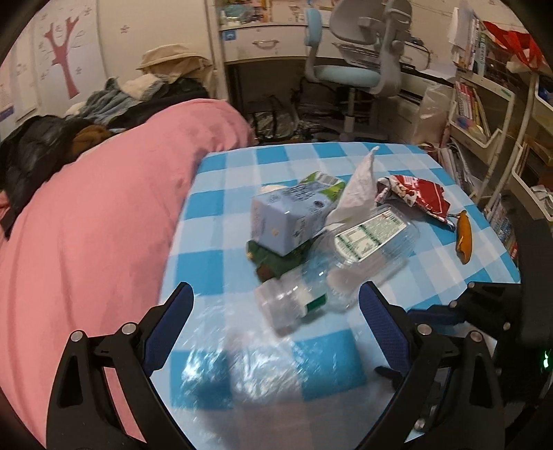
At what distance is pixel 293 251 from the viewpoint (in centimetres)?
19.7

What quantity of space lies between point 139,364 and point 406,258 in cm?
25.5

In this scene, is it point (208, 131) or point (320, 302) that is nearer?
point (320, 302)

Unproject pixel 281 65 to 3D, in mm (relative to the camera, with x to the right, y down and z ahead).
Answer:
(43, -1151, 1224)

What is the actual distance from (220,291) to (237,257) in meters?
0.044

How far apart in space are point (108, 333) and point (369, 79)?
961mm

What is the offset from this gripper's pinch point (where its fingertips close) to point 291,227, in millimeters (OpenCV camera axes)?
(14, -33, 43)

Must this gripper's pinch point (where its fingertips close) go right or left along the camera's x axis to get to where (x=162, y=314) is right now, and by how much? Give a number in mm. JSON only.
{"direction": "left", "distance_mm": 49}

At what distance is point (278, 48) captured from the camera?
2.558ft

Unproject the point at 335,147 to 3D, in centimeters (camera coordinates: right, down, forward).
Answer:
(11.6, -15.0, 38.3)

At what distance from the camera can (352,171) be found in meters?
0.329

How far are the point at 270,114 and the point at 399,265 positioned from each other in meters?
1.303

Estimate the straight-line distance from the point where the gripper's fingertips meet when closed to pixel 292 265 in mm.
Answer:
68

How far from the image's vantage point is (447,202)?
0.806 ft

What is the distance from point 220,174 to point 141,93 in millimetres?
624

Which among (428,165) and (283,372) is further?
(428,165)

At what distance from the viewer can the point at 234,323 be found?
0.175m

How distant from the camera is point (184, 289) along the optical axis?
0.324 feet

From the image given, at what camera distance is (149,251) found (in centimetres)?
21.9

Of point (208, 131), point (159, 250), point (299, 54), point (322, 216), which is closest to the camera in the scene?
point (322, 216)

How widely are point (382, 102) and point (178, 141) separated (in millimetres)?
1150

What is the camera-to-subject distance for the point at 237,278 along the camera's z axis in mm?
207

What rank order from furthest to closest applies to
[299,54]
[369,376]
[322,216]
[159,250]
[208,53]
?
[299,54] > [208,53] > [159,250] > [322,216] > [369,376]

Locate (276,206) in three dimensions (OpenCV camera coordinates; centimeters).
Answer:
(0.1, -1.5, 17.1)

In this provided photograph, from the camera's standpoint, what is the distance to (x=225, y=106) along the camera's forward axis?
1.958 feet

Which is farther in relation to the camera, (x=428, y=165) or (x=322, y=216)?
(x=428, y=165)

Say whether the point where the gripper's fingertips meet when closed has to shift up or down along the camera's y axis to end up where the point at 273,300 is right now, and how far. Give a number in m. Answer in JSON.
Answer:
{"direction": "down", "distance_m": 0.019}
